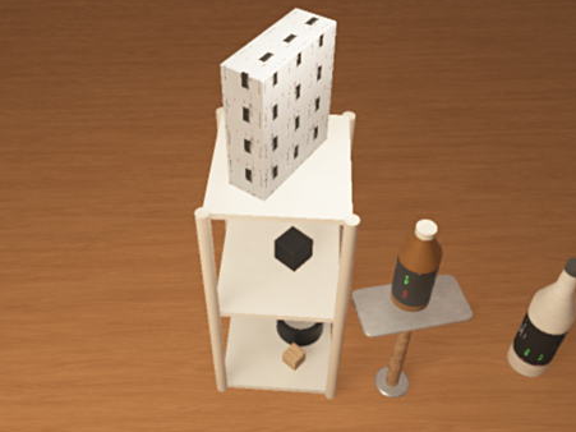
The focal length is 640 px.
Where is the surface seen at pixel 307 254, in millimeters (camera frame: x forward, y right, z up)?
(1138, 33, -68)

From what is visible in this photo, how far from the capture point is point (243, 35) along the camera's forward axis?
2149 mm

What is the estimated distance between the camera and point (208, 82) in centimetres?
195.9

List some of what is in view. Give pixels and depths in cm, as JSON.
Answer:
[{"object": "block", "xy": [293, 248], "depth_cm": 110.9}, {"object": "box", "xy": [277, 101], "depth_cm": 81.8}, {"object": "bottle", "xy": [416, 269], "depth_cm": 99.2}]

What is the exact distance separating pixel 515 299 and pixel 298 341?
1.608 ft

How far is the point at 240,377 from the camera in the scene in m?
1.26

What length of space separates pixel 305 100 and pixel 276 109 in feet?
0.25

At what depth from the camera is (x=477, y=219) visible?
1.58 meters

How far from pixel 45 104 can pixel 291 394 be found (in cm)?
117.8

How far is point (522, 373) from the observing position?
1292 millimetres

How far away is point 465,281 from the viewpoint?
144.8cm

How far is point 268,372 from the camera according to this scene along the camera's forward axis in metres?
1.27

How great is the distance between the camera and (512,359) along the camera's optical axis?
4.250 ft

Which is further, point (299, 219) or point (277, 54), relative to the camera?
point (299, 219)

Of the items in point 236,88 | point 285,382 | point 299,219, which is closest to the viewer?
point 236,88

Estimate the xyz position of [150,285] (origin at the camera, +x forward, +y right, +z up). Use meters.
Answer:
(1.423, -0.309, -0.155)

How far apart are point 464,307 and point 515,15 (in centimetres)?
152.4
